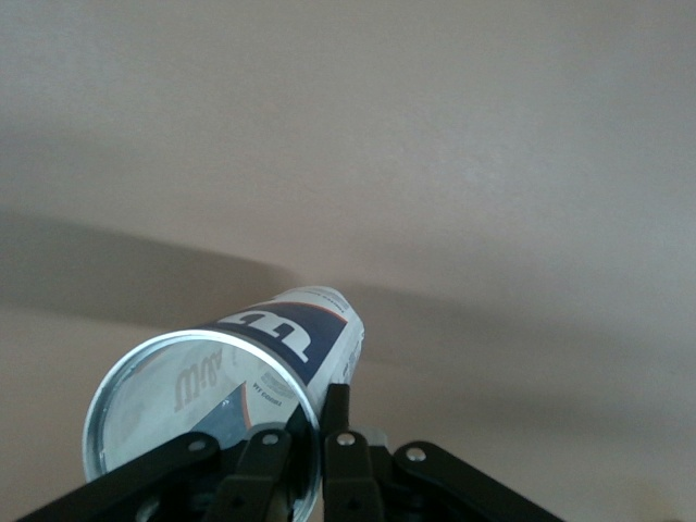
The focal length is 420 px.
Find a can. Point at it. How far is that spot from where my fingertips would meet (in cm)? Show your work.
Where the fingertips would meet: at (324, 425), depth ≈ 16.4 cm
Can: at (228, 377), depth ≈ 21.1 cm
Forward = object depth − fingertip depth = 21.1 − 16.4 = 4.7 cm
Right of the fingertips ≈ -5.1 cm
Down from the fingertips ≈ -0.6 cm
Total distance = √(forward² + right² + down²) = √(4.7² + (-5.1)² + (-0.6)²) = 7.0 cm
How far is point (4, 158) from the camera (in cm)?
31.8
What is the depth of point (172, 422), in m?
0.172
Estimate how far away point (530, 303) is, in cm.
45.1
